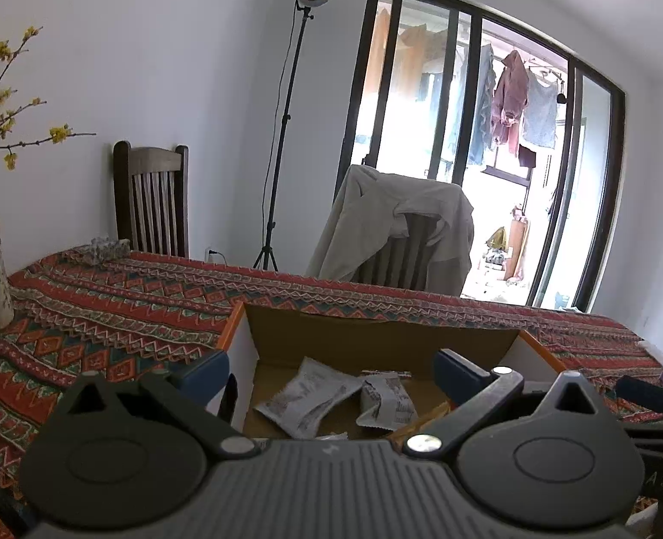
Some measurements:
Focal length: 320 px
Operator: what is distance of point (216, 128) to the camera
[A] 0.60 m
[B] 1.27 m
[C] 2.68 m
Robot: [B]
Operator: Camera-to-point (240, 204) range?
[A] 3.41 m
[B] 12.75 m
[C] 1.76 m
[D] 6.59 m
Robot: [C]
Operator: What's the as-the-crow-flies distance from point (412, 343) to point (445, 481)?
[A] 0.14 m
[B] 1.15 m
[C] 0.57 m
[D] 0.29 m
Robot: [D]
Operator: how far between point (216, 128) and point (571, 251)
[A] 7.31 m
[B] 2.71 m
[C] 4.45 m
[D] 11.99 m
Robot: [B]
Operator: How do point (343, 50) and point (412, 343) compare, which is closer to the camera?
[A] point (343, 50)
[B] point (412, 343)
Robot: [B]
